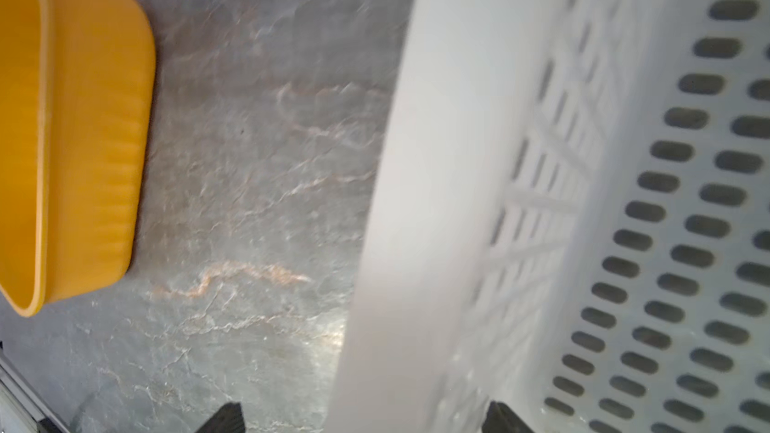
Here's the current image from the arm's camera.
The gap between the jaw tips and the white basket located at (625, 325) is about 0.103 meters.
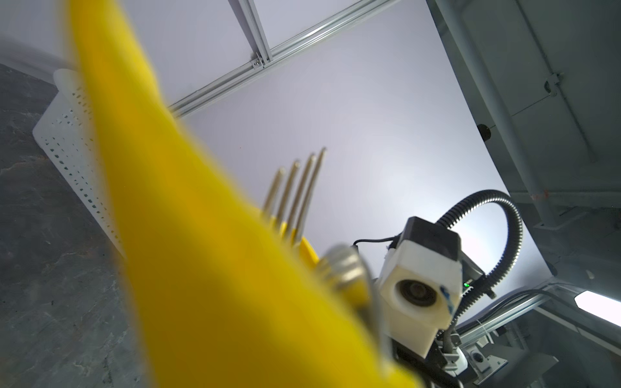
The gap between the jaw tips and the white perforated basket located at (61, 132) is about 0.444 meters.
